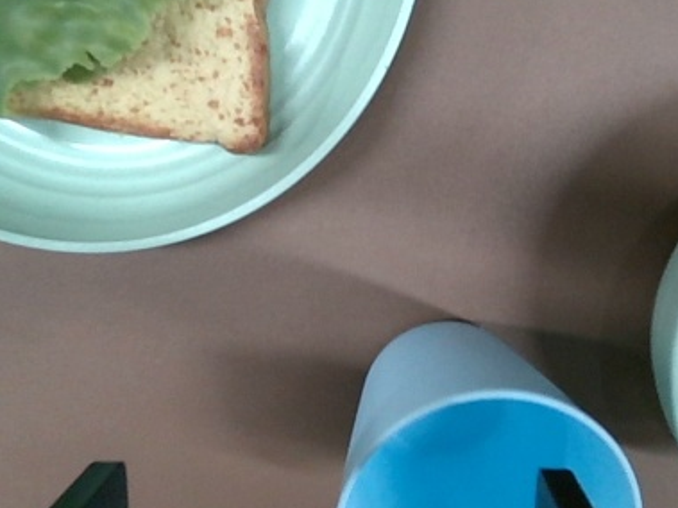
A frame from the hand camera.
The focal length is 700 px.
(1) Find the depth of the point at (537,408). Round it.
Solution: 9 inches.
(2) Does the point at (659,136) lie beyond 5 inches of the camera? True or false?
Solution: True.
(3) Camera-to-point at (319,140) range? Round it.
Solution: 8 inches.
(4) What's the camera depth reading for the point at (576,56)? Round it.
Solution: 9 inches.
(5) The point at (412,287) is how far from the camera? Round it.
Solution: 10 inches.
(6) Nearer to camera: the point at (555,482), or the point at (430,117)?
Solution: The point at (555,482).
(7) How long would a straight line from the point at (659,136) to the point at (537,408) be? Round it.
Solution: 4 inches.
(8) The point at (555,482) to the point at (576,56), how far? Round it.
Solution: 6 inches.
